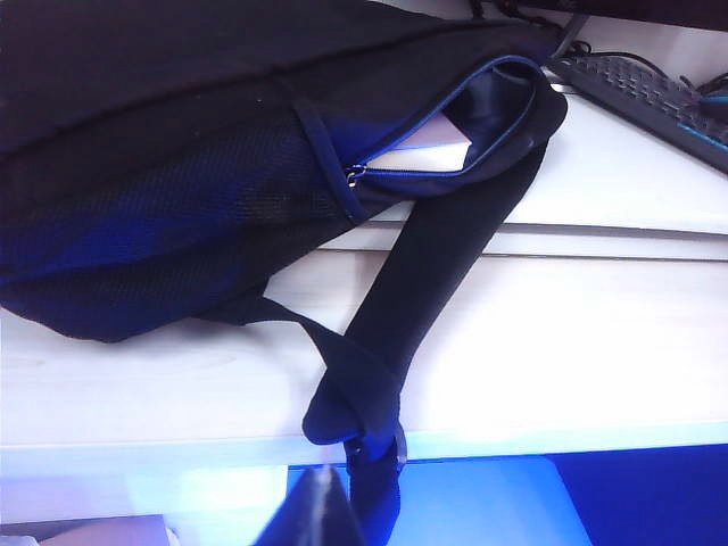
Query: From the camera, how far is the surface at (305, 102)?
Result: The surface at (305, 102) sits about 27.8 cm away.
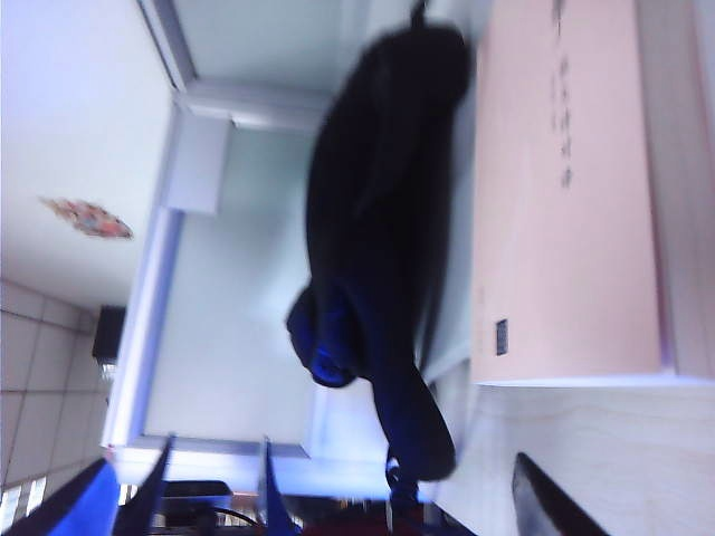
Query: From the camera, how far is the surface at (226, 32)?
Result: The surface at (226, 32) sits about 74.8 cm away.
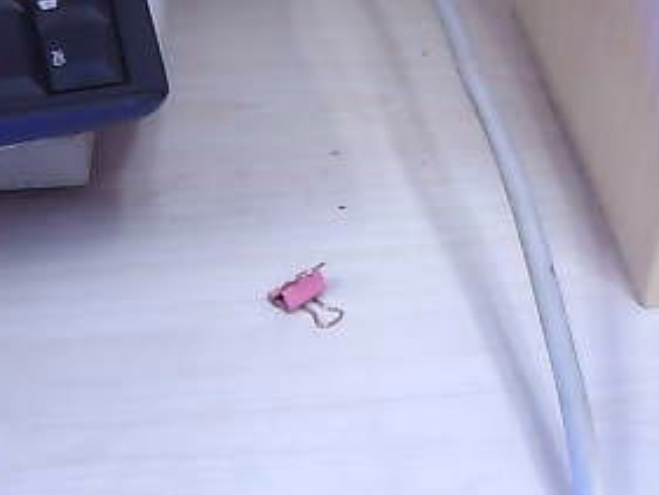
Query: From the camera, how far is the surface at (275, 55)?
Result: The surface at (275, 55) sits about 44.5 cm away.
